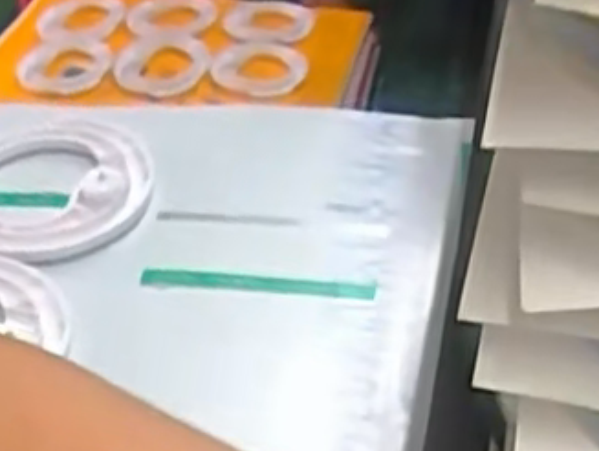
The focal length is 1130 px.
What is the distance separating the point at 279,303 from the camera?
64.4cm

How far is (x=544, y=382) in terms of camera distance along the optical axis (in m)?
0.285

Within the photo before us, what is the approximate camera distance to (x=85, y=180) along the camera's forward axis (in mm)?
695

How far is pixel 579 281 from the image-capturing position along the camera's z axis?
0.253m

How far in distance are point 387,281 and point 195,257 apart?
0.114 m

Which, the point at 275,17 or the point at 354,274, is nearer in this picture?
the point at 354,274

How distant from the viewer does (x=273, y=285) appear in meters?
0.648

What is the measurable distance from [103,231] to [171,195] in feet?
0.196

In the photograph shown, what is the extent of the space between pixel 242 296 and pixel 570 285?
403 millimetres

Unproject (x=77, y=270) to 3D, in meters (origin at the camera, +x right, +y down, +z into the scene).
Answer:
(-0.129, 0.026, 0.655)

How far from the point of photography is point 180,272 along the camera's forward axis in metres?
0.651

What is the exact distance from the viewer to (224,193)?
0.708 metres

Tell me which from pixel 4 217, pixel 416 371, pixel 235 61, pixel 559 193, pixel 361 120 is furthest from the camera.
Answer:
pixel 235 61

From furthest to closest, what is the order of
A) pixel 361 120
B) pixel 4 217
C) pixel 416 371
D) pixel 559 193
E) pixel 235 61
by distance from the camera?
1. pixel 235 61
2. pixel 361 120
3. pixel 4 217
4. pixel 416 371
5. pixel 559 193

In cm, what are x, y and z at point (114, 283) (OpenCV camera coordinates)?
(-10.7, 3.3, 65.3)

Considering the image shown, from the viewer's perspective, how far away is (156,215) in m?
0.695

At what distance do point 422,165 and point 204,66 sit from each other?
0.885m

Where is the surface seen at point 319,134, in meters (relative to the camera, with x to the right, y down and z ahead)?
(0.013, -0.060, 0.754)

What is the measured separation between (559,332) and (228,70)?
132.7 cm

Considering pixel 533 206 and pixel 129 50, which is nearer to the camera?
pixel 533 206

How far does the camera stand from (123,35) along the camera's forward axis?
158.5 cm

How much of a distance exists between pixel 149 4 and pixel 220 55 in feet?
0.641

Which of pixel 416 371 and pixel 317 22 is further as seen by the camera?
pixel 317 22
